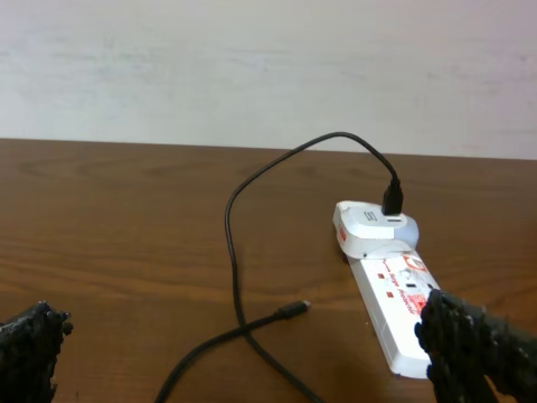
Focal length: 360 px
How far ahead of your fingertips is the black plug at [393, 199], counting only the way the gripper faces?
23.5 cm.
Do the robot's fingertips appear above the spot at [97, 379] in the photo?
Yes.
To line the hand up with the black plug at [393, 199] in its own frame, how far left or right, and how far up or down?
Right 15.1 cm, then down 6.9 cm.
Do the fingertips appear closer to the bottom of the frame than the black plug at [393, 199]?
Yes.
